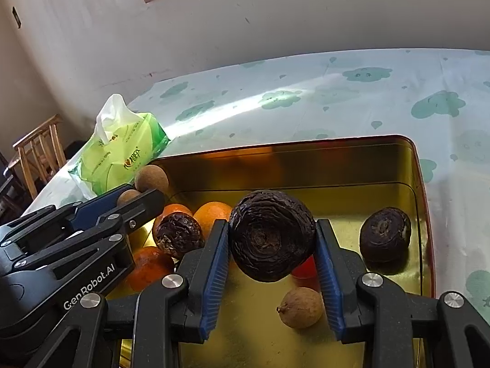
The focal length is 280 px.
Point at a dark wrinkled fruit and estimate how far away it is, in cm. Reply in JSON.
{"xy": [273, 233], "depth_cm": 10.9}
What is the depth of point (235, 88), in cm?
45.2
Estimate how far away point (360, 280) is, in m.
0.075
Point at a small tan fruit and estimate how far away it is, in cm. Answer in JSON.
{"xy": [301, 307], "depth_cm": 13.8}
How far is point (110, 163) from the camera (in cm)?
30.4
